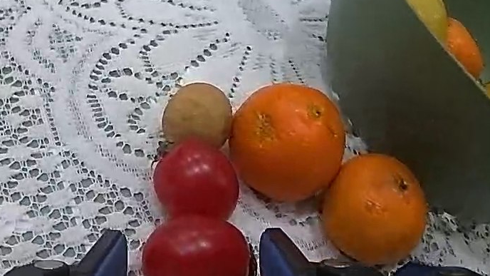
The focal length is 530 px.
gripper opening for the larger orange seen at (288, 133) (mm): 44
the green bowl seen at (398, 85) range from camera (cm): 20.0
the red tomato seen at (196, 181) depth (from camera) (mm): 177
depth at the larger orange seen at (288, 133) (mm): 191
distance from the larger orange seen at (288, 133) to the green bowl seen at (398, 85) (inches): 2.0
